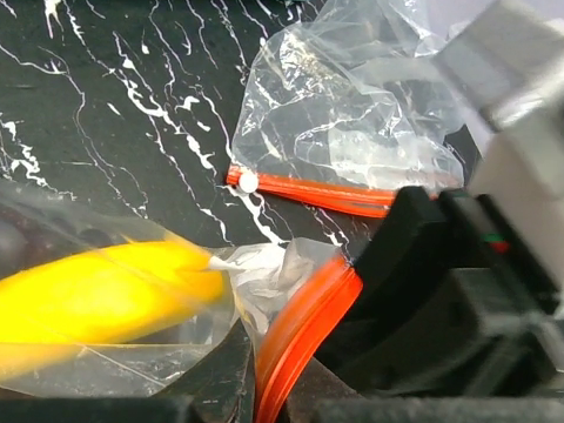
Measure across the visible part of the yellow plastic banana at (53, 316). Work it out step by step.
Actual size ≈ 4.4 cm
Opposite edges: (37, 266), (67, 357)
Size in pixels = √((67 − 37)² + (357 − 266)²) = 96 px
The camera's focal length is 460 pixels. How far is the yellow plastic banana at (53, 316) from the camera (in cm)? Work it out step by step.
Distance from the camera = focal length × actual size ÷ size in pixels = 460 × 4.4 ÷ 96 = 21.1 cm
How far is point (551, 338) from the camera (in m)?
0.122
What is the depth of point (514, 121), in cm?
10.5
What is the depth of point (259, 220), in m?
0.365
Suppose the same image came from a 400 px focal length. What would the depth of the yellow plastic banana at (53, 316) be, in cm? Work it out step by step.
Distance from the camera = focal length × actual size ÷ size in pixels = 400 × 4.4 ÷ 96 = 18.3 cm
